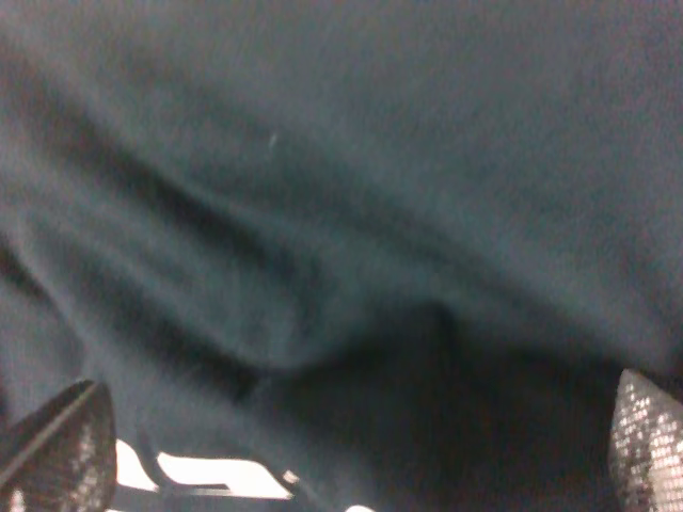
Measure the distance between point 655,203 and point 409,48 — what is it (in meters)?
0.069

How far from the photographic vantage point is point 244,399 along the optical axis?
17.5cm

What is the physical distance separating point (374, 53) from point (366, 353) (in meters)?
0.078

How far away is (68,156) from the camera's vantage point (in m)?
0.185

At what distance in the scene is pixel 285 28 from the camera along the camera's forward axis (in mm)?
162

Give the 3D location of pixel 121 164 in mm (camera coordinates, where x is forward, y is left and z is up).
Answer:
(184, 63, 26)

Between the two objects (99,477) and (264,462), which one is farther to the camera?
(264,462)

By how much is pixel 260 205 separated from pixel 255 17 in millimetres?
48

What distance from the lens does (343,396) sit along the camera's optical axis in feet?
0.571

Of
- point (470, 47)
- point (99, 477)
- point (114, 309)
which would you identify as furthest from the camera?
point (114, 309)

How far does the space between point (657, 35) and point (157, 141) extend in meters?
0.126

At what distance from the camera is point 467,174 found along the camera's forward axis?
0.162 m

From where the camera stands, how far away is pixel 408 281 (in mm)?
176

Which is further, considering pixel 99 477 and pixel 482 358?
pixel 482 358

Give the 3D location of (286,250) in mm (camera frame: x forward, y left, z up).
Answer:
(182, 16, 2)

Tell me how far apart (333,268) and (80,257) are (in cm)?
7.5

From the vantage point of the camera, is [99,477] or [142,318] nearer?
[99,477]

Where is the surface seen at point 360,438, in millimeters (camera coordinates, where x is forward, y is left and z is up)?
(169, -4, -47)

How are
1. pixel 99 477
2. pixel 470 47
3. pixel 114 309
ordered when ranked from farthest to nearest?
pixel 114 309, pixel 470 47, pixel 99 477

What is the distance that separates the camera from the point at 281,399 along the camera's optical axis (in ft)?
0.571

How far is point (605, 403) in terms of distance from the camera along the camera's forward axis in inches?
6.81

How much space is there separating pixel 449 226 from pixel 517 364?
42 mm

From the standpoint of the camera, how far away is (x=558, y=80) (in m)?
0.150
